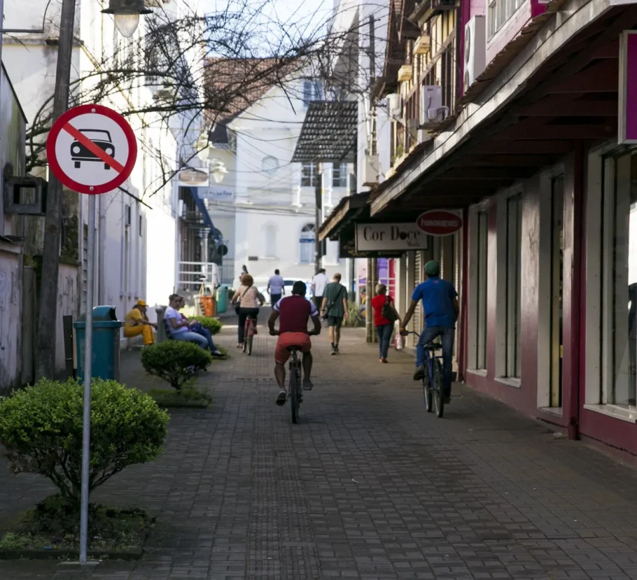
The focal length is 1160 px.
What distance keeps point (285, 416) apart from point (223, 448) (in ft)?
8.92

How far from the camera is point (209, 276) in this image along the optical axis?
164 ft

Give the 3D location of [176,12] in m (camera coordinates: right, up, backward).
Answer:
(-2.52, 4.93, -20.55)

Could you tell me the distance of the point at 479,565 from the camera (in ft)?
20.9

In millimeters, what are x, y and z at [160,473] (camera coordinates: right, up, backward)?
(-1298, -1508, -9516)

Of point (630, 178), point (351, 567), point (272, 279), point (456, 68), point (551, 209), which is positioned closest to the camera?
point (351, 567)

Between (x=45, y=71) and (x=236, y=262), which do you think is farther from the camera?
(x=236, y=262)

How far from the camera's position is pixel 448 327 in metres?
14.1

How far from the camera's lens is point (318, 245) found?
4903 cm

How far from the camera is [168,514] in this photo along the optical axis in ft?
25.5

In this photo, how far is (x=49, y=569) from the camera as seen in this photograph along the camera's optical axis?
6195mm

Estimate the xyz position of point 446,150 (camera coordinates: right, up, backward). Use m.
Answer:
(1.33, 1.45, -12.02)

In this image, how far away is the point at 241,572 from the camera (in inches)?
245

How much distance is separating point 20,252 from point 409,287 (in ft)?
45.6

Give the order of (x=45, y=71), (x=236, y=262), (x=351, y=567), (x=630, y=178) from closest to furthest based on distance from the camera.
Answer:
(x=351, y=567), (x=630, y=178), (x=45, y=71), (x=236, y=262)

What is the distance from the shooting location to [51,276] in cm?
1225

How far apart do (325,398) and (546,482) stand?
23.3ft

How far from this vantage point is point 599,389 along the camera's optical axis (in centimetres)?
1148

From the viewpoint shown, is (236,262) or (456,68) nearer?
(456,68)

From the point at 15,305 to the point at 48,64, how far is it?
809cm

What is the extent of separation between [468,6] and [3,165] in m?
7.08

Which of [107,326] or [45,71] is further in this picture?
[45,71]

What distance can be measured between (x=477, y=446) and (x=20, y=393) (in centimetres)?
552
